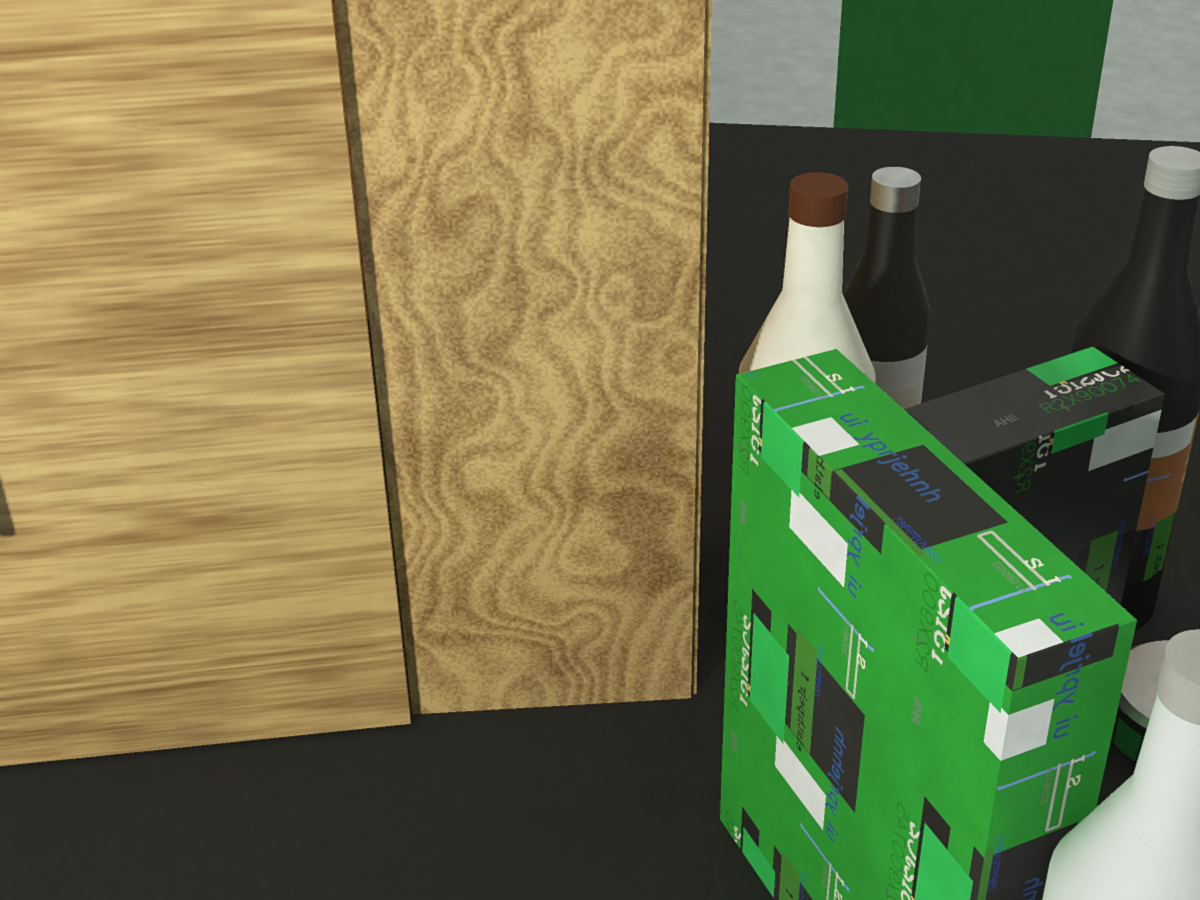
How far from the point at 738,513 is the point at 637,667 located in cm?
21.7

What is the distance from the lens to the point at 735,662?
2.711 feet

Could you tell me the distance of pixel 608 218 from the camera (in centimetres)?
80.1

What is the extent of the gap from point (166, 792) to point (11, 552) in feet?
0.542

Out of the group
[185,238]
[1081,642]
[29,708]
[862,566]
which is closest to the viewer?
[1081,642]

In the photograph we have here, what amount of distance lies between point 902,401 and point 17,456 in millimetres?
556

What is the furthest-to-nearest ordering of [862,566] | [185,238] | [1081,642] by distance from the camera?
1. [185,238]
2. [862,566]
3. [1081,642]

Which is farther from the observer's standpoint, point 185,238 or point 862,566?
point 185,238

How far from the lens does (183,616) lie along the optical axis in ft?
2.949

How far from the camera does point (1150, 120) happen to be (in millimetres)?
3784

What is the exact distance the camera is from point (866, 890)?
74.9 cm

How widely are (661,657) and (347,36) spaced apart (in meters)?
0.405

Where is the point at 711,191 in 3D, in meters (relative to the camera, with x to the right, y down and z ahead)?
(0.104, -0.240, 1.543)

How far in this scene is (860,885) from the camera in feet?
2.471

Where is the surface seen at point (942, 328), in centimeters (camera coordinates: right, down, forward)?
(27.4, -9.7, 133.1)

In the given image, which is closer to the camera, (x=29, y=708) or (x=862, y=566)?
(x=862, y=566)

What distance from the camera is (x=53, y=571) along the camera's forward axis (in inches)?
34.29

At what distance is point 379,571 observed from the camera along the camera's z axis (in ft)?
2.950

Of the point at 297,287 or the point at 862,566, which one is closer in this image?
the point at 862,566

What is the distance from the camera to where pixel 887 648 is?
672 mm

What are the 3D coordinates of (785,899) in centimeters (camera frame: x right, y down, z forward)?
(9.4, 22.8, 84.3)

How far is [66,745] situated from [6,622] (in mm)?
94

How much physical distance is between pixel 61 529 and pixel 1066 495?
1.725ft
